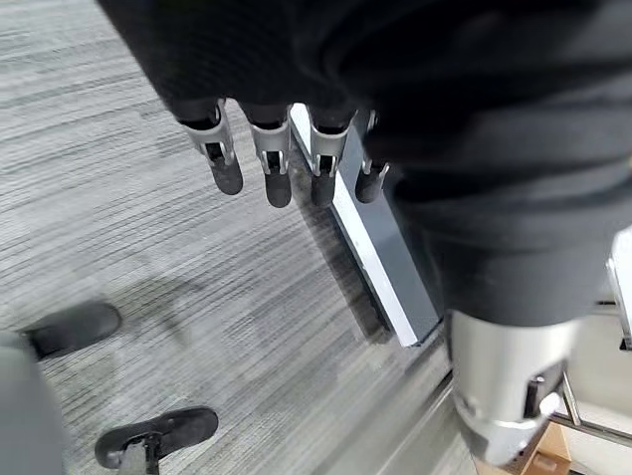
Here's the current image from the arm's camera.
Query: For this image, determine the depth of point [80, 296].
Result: 0.477 metres.
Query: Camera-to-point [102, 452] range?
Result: 0.449 metres.
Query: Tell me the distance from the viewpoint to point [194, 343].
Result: 0.537 metres.
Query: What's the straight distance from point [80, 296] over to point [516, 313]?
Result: 0.578 metres.
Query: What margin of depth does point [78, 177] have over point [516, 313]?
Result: 0.431 metres.
